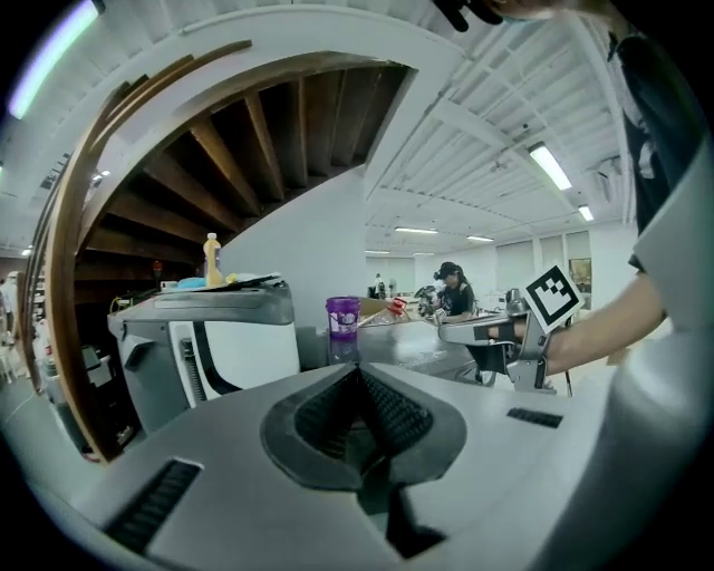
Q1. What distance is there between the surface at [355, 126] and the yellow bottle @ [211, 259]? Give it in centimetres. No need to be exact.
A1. 146 cm

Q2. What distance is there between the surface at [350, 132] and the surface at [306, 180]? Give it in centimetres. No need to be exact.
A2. 61 cm

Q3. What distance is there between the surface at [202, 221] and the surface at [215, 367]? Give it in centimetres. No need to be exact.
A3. 138 cm

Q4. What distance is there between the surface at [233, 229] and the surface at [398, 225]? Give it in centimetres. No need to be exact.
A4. 386 cm

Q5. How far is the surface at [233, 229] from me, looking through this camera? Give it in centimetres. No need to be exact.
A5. 137 cm

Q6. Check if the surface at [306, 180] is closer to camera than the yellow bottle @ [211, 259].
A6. no

